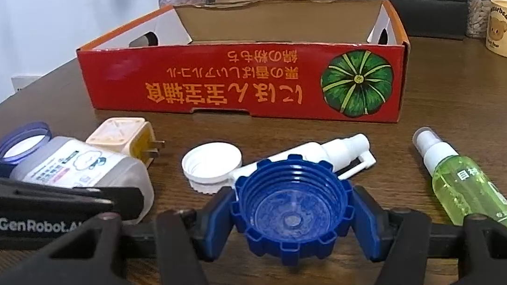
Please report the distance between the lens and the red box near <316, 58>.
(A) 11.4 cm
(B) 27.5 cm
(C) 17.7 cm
(B)
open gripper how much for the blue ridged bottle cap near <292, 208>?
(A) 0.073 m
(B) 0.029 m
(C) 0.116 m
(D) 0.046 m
(D)
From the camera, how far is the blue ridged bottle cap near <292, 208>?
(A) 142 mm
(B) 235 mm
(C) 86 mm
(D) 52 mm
(A)
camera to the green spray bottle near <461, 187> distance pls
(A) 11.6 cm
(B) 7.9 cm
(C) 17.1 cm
(C)
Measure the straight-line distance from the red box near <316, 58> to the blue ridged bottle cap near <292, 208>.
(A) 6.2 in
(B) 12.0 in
(A)
